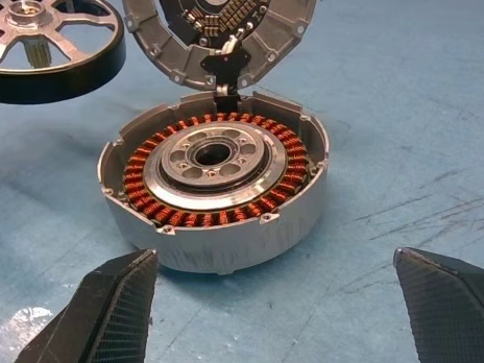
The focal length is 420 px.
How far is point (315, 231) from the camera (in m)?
0.183
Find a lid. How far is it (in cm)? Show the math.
Location: (185, 10)
Edges: (127, 28), (307, 28)
Span in the image = 307 - 127 = 180 px
Physical span ≈ 8.7 cm
Distance from the camera = focal length * physical span / span in the image = 420 * 8.7 / 180 = 20.3 cm
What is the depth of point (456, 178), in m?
0.198
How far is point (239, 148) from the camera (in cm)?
17.6
